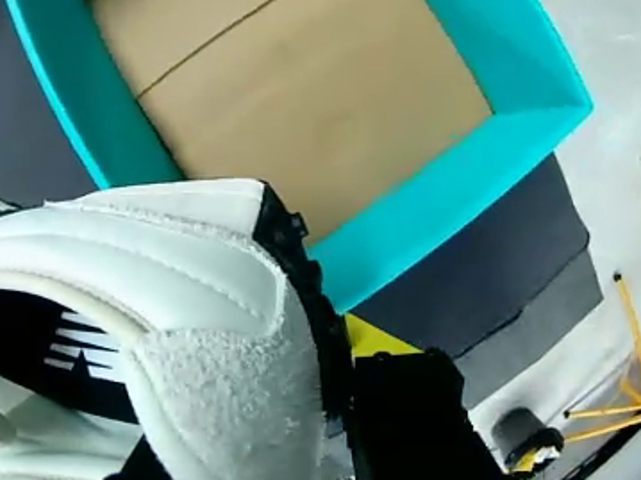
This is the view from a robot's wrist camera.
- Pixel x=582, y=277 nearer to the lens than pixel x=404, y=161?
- no
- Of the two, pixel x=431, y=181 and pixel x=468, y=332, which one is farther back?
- pixel x=468, y=332
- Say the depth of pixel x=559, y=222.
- ~0.372 m
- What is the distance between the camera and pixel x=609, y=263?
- ~1.277 m
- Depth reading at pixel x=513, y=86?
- ~0.269 m
